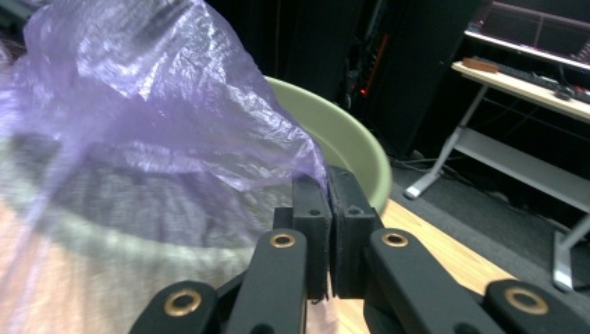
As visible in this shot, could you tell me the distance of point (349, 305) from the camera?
330 millimetres

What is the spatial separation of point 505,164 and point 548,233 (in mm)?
488

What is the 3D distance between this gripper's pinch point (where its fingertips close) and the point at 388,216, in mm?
400

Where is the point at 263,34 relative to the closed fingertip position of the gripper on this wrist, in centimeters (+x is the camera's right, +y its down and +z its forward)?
(-16.3, -67.3, 140.3)

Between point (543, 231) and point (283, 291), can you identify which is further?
point (543, 231)

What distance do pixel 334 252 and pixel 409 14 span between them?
6.504 ft

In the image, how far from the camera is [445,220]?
164.3 centimetres

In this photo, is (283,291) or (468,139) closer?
(283,291)

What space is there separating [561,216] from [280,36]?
194.2 cm

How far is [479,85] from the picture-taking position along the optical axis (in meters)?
1.69

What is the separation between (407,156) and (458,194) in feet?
1.28

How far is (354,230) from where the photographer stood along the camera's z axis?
0.261 ft

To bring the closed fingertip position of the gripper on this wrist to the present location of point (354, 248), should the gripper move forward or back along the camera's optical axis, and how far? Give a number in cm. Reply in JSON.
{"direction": "back", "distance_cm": 3.2}

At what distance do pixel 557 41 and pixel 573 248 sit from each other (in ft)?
3.65

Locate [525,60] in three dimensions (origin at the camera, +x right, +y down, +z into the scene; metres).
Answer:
(1.159, -0.534, 1.507)

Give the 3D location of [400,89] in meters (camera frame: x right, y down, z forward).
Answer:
(0.645, -0.471, 1.843)

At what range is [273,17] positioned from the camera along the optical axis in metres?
1.49

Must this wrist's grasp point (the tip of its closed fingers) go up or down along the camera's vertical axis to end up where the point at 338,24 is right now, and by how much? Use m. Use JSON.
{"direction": "up", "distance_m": 0.709}

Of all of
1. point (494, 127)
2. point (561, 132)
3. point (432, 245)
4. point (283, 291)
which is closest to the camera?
point (283, 291)

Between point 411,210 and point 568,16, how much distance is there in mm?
1143

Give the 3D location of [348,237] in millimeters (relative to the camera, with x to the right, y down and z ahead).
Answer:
(14, 19, 80)

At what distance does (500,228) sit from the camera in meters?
1.69

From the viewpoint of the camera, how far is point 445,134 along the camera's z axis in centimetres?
191.1

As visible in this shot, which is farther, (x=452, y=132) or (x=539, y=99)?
(x=452, y=132)

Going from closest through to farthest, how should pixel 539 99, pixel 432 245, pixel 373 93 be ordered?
pixel 432 245 < pixel 539 99 < pixel 373 93

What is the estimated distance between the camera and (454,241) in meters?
0.47

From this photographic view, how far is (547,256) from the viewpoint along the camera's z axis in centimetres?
157.6
